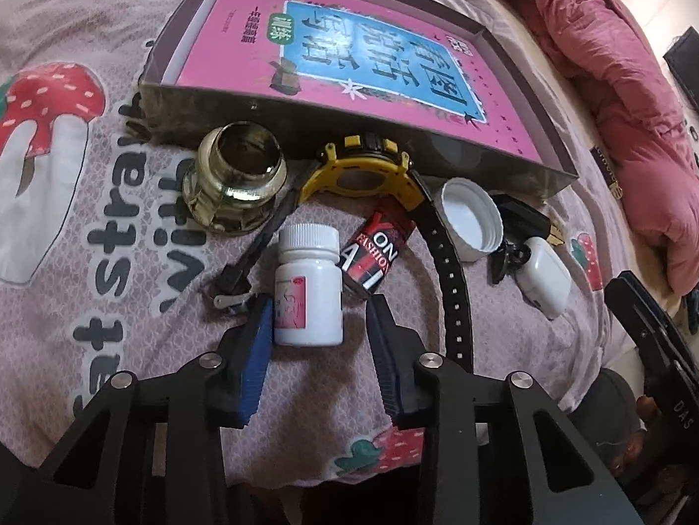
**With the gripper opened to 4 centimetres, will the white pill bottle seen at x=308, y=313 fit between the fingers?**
Yep

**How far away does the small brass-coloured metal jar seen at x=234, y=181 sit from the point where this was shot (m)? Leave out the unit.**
0.106

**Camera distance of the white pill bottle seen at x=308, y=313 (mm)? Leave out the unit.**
110

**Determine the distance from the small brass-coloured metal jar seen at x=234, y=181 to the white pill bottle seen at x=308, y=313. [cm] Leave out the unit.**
5.5

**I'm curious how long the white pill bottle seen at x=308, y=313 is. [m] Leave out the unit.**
0.047

